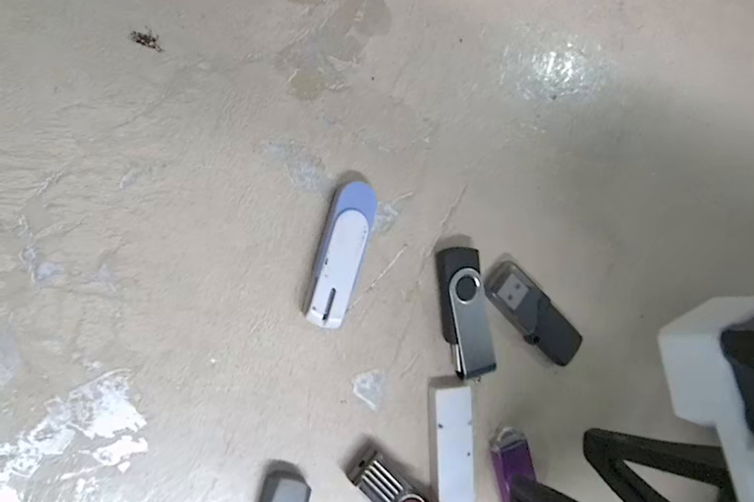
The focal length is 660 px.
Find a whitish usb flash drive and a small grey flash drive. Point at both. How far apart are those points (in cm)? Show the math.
Whitish usb flash drive: at (351, 217), depth ≈ 27.8 cm
Small grey flash drive: at (287, 493), depth ≈ 27.1 cm
Difference across the image ≈ 11.0 cm
Depth difference = 27.8 − 27.1 = 0.7 cm
Straight-line distance = √(difference across the image² + depth difference²) = √(11.0² + 0.7²) = 11.0 cm
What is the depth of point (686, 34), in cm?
33.3
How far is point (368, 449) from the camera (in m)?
0.288
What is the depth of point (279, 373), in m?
0.278
